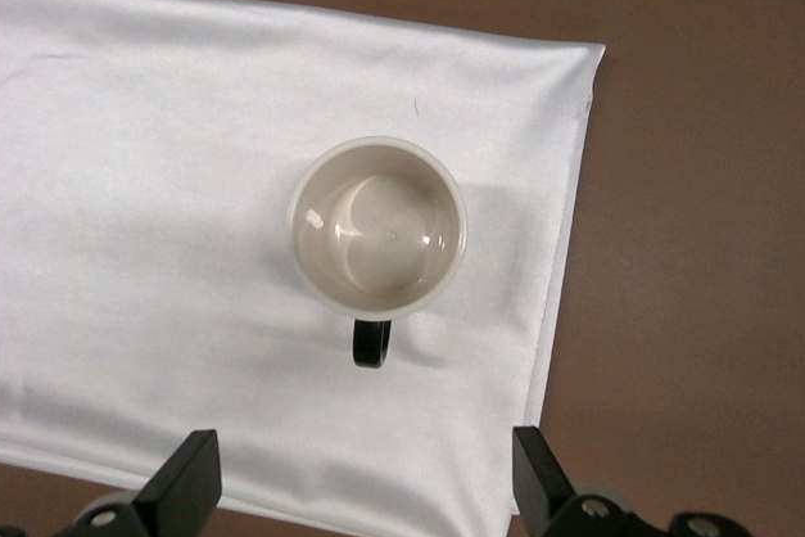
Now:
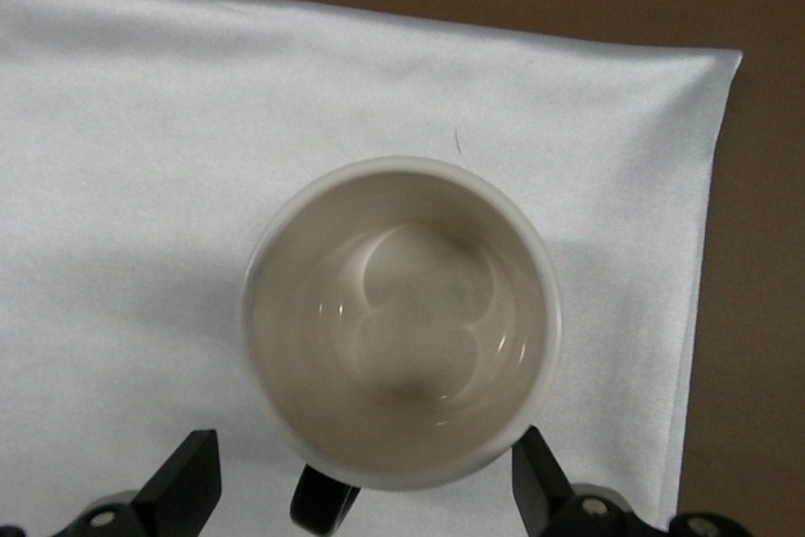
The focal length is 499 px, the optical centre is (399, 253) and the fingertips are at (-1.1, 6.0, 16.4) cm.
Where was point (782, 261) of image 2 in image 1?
[630, 186]
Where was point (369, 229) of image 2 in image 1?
[353, 179]
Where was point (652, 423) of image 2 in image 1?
[535, 289]
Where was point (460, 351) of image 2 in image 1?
[414, 256]
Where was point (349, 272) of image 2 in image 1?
[341, 209]
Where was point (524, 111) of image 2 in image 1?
[461, 85]
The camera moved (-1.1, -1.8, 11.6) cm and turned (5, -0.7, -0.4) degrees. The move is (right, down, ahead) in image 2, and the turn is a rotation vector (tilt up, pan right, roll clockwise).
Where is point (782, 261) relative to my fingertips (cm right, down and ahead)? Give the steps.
Same point in image 1: (630, 186)
Lens distortion: small
Without the rotation = (630, 186) rotated by (-5, 0.7, 0.4) degrees = (636, 231)
Disparity in x = 636 - 782 = -146 px
Pixels from centre = 636 - 399 = 237 px
Depth = (focal length * move right - pixels from centre * move ahead) / disparity = (499 * (-1.1) - 237 * 11.6) / (-146) = (-548.9 - 2749.2) / (-146) = -3298.1 / (-146) = 22.6 cm
Right of the camera: about 17.6 cm
Down from the camera: about 0.3 cm
Offset = (right, down, depth) - fingertips = (17.6, 0.3, 22.6) - (-1.1, 6.0, 16.4) = (18.7, -5.7, 6.2) cm
Between the fingers? no
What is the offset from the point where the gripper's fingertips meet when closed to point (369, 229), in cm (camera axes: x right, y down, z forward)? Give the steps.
Same point in image 1: (353, 179)
Lens distortion: small
Without the rotation = (353, 179) rotated by (-5, 0.7, 0.4) degrees = (360, 223)
Disparity in x = 360 - 369 = -9 px, too small to triangulate
Depth by eye: about 21.7 cm
Right of the camera = (x - centre x) * depth / focal length = (369 - 399) * 21.7 / 499 = -1.3 cm
Down from the camera = (y - centre y) * depth / focal length = (229 - 253) * 21.7 / 499 = -1.0 cm
Offset = (right, down, depth) - fingertips = (-1.3, -1.0, 21.7) - (-1.1, 6.0, 16.4) = (-0.2, -7.0, 5.3) cm
Between the fingers? no
